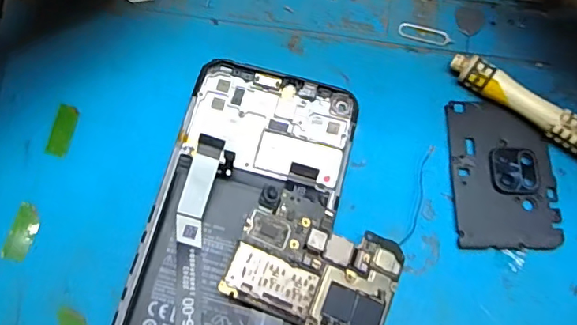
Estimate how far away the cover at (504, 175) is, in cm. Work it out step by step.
Endpoints: (482, 100), (482, 250)
Physical size ≈ 6.6 cm
Size in pixels = 250 − 100 = 150 px
Focal length ≈ 500 px
Distance from the camera = focal length × physical size ÷ size in pixels = 500 × 6.6 ÷ 150 = 22.0 cm
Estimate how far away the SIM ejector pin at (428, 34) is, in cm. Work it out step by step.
Endpoints: (397, 28), (451, 41)
Physical size ≈ 2.6 cm
Size in pixels = √((451 − 397)² + (41 − 28)²) = 56 px
Distance from the camera = focal length × physical size ÷ size in pixels = 500 × 2.6 ÷ 56 = 23.2 cm
